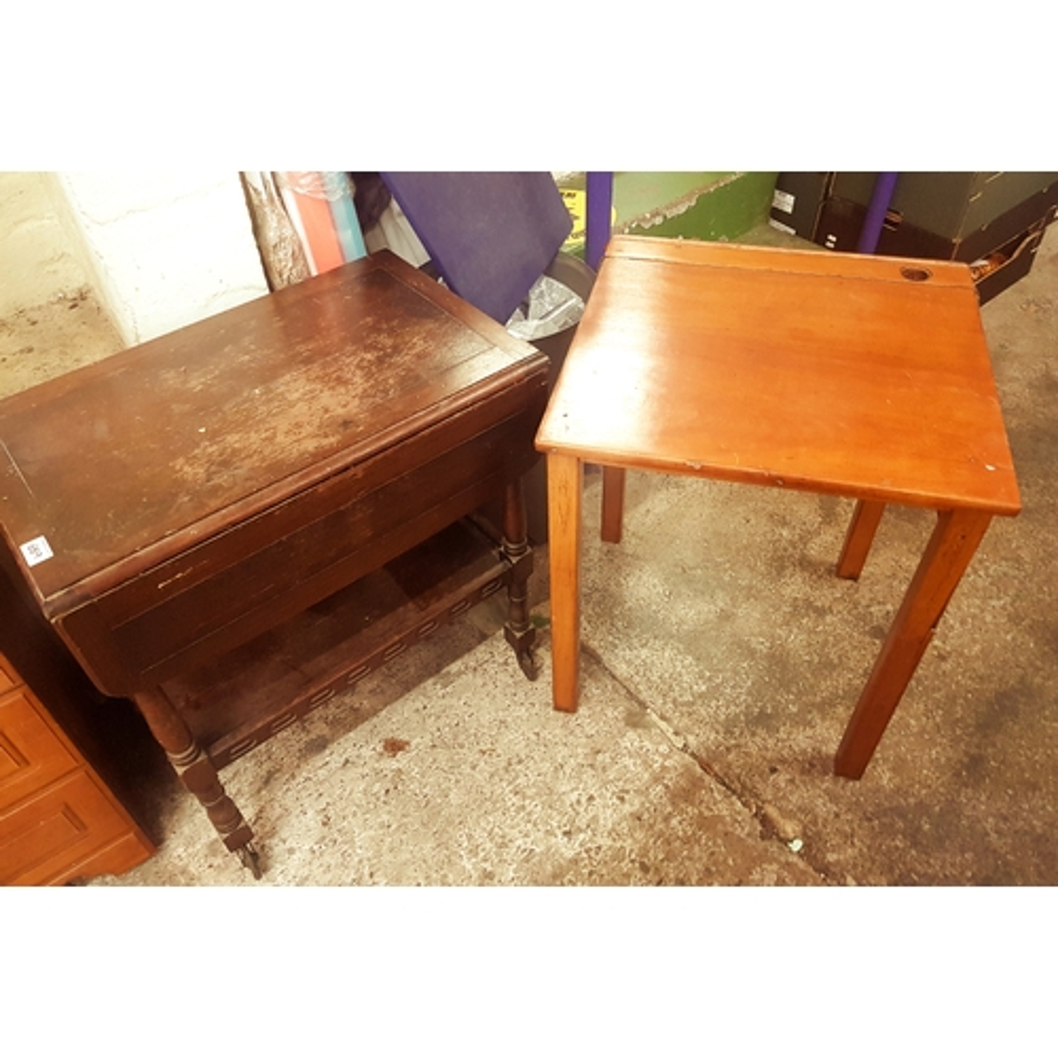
The wooden desk leg at (910, 633) is how far from the camera?

171 cm

